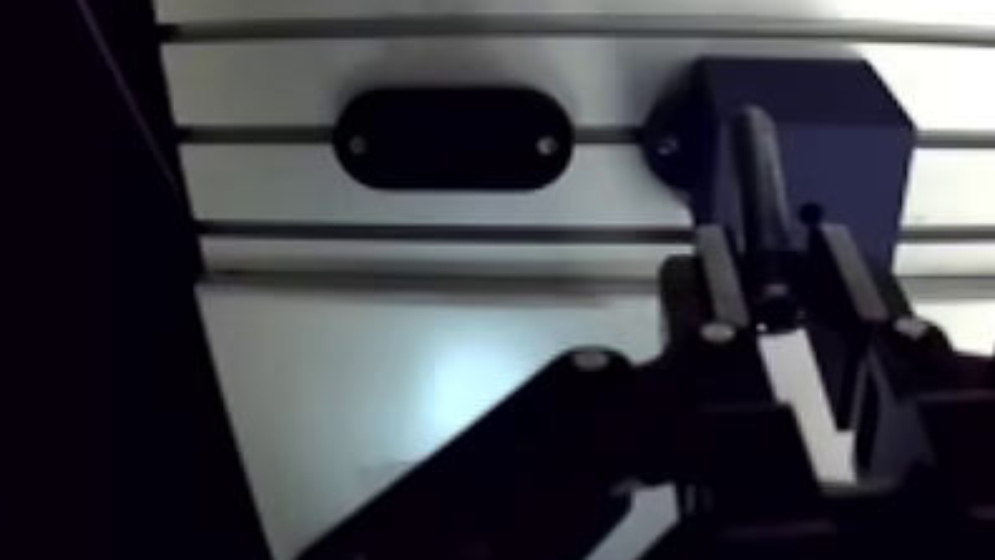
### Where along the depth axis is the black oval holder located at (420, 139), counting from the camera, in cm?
40.1 cm

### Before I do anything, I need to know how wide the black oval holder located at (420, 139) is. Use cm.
4.2 cm

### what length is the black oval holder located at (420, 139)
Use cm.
10.5 cm

